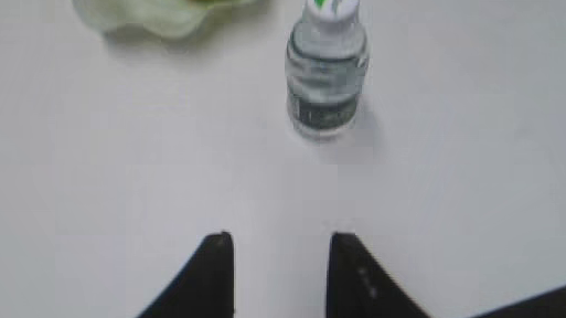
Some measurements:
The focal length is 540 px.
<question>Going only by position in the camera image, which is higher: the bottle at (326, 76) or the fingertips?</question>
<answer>the bottle at (326, 76)</answer>
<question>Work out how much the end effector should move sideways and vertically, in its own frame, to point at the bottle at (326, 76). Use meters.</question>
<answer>0.035 meters to the right / 0.025 meters down</answer>
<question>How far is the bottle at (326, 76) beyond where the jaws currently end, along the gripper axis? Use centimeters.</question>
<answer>24.5 centimeters</answer>
